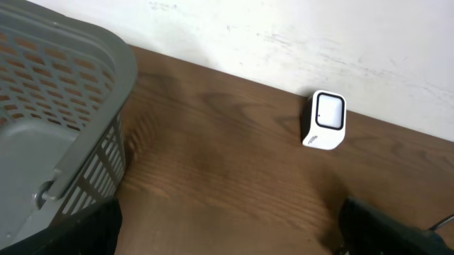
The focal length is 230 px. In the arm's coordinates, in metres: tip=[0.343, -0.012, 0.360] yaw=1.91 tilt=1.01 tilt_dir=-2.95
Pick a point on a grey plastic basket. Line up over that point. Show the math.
Grey plastic basket: at (68, 66)
Going straight down, the gripper lands at: (178, 250)
Error right in the image ~ -0.186 m
Error up in the image ~ 0.212 m
Image right, in the arm's axes = (cos(yaw), sin(yaw)) = (cos(1.91), sin(1.91)) = (-0.333, 0.943)
Image up, in the arm's axes = (-sin(yaw), cos(yaw)) = (-0.943, -0.333)
Move = error right * image right + error up * image up = -0.186 * (-0.333, 0.943) + 0.212 * (-0.943, -0.333) = (-0.138, -0.246) m
Target = tip + move = (0.343, -0.012) + (-0.138, -0.246) = (0.205, -0.258) m
Distance to move = sqrt((-0.138)**2 + (-0.246)**2) = 0.282 m
Lined up before the move (within 0.02 m)? 0.282 >= 0.02, so no
